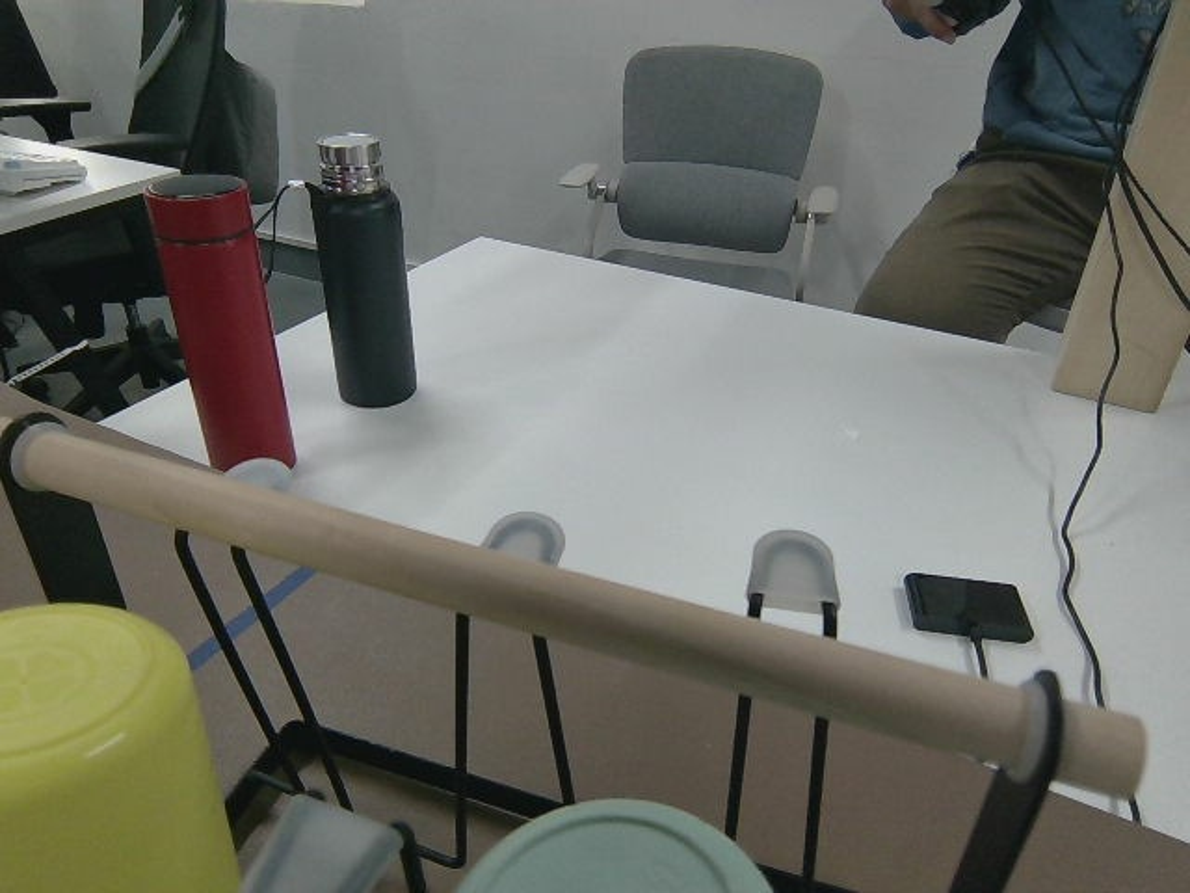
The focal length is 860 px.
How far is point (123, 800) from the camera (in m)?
0.155
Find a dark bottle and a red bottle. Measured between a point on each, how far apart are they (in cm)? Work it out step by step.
Dark bottle: at (357, 209), depth ≈ 68.5 cm
Red bottle: at (199, 213), depth ≈ 55.5 cm
Offset in the image plane ≈ 7.7 cm
Depth offset = 68.5 - 55.5 = 13.0 cm
Total distance = √(offset in the image plane² + depth offset²) = √(7.7² + 13.0²) = 15.1 cm
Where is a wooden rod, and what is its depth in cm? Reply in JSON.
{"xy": [936, 707], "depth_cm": 14.5}
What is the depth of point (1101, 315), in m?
0.812
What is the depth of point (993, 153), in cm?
115.9
